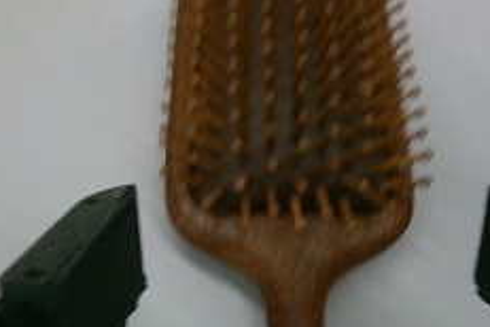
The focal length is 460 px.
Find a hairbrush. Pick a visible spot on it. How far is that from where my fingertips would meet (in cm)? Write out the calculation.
Where the fingertips would meet: pixel (305, 209), depth ≈ 11.2 cm
Hairbrush: pixel (287, 128), depth ≈ 15.3 cm
Forward = object depth − fingertip depth = 15.3 − 11.2 = 4.1 cm
Right of the fingertips ≈ -0.3 cm
Down from the fingertips ≈ -2.4 cm
Total distance = √(forward² + right² + down²) = √(4.1² + (-0.3)² + (-2.4)²) = 4.8 cm
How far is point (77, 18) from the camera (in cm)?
19.1
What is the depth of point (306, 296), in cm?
13.8
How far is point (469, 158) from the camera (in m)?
0.18
